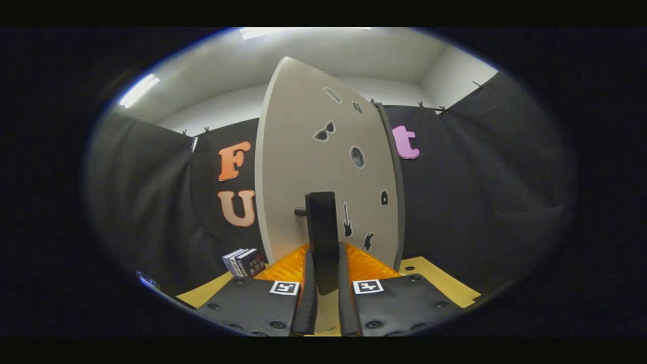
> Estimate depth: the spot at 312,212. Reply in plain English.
That's 0.111 metres.
